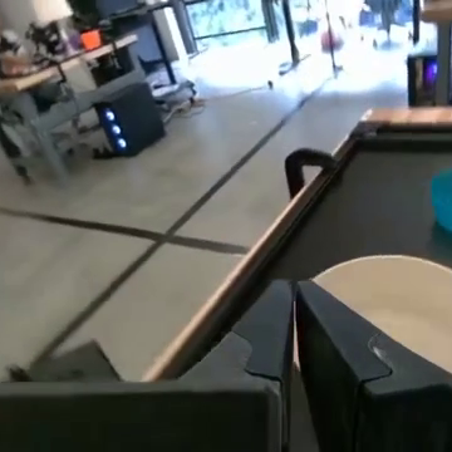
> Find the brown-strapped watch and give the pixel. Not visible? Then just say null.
null
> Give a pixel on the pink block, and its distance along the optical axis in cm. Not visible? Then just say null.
null
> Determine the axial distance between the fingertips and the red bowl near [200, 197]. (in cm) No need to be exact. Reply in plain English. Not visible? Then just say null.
null
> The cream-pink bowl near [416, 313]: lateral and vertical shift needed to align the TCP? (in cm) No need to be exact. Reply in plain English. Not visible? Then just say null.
I'd say 16 centimeters to the right and 17 centimeters down.
